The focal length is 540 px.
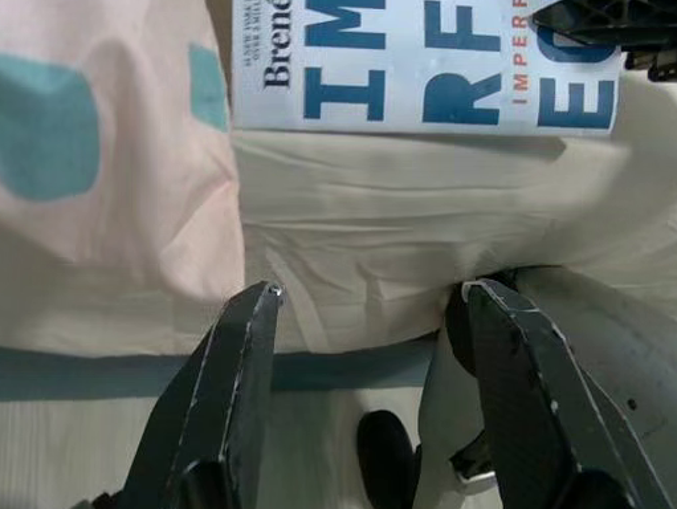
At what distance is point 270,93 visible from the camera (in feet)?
0.889

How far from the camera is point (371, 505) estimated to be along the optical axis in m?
0.624

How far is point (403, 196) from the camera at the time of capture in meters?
0.309

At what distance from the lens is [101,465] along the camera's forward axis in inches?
21.88

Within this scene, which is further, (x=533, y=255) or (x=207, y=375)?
(x=533, y=255)

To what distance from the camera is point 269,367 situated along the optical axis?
100 millimetres

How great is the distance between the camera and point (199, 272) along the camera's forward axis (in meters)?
0.186

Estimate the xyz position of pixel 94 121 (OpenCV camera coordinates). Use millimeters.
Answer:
(-74, -41, 164)

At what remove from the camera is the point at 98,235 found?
0.589 feet

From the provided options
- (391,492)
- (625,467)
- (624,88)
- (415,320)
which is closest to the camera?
(625,467)

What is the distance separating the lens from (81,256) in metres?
0.186

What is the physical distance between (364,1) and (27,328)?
0.271 m

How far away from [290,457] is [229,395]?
0.591 meters

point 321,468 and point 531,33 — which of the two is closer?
point 531,33

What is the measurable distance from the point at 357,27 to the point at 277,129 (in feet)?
0.239

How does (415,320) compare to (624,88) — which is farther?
(415,320)

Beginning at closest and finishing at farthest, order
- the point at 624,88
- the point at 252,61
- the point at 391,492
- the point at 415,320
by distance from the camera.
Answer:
the point at 252,61
the point at 624,88
the point at 415,320
the point at 391,492

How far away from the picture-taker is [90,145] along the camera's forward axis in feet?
0.544

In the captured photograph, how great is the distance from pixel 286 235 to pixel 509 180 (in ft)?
0.439

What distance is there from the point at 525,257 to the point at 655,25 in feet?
0.530

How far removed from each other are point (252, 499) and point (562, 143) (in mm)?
298

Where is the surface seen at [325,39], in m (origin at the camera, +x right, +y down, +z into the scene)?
(-0.006, -0.113, 0.282)

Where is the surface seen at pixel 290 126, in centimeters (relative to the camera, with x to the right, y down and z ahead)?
(-2.3, -6.5, 27.2)
